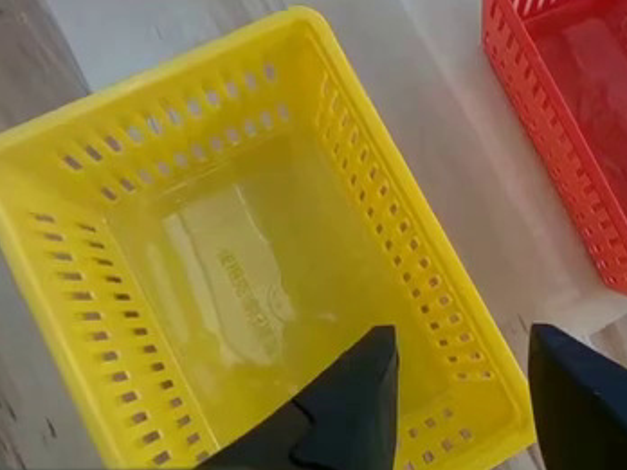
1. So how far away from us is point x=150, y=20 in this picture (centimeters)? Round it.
Point x=150, y=20 sits about 26 cm away.
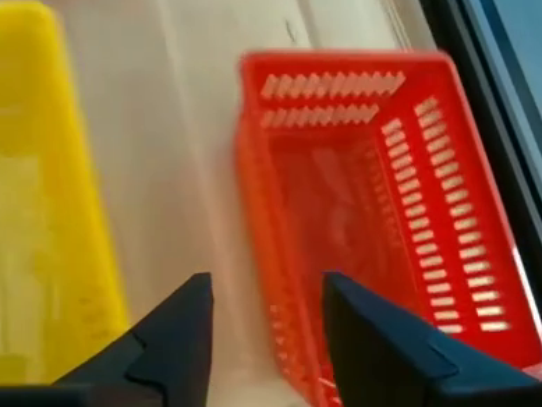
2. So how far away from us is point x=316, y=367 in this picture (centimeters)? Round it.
Point x=316, y=367 sits about 16 cm away.
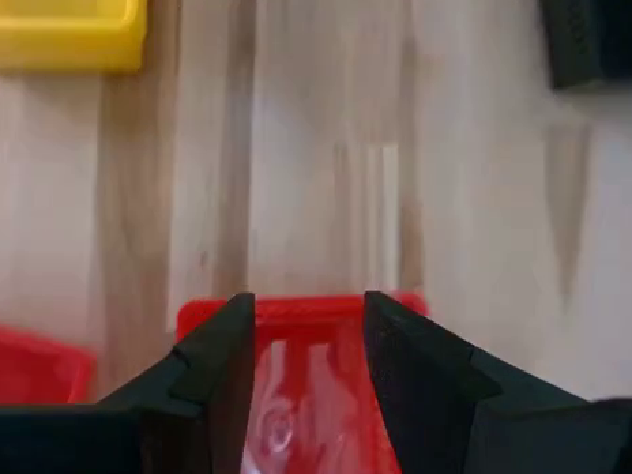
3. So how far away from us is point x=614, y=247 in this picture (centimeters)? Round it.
Point x=614, y=247 sits about 29 cm away.
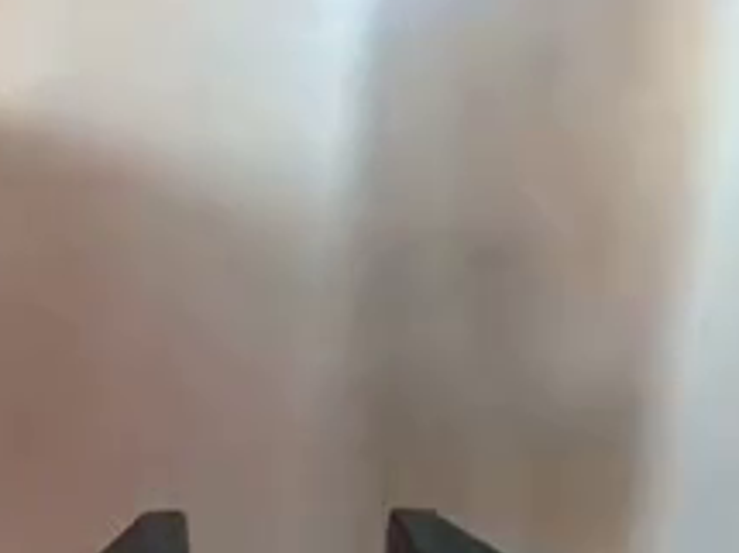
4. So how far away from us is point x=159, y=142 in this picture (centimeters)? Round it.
Point x=159, y=142 sits about 15 cm away.
